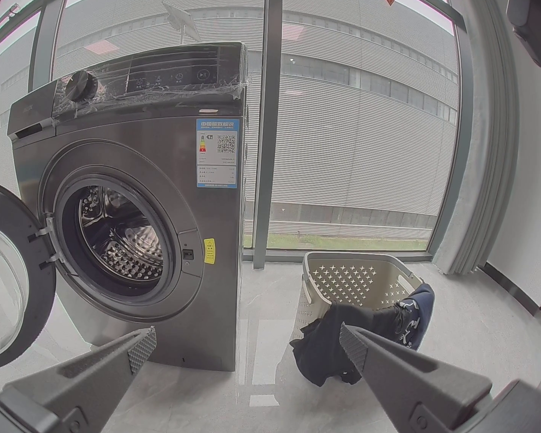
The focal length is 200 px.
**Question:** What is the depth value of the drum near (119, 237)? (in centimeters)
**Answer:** 59.2 cm

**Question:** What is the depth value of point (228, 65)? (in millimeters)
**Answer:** 246 mm

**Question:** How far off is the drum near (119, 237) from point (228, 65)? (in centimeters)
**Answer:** 67.6 cm

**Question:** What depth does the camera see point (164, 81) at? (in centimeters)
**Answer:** 23.9 cm

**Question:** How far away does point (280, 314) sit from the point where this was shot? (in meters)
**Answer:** 0.808 m

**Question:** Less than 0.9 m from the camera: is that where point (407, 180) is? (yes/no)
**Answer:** no

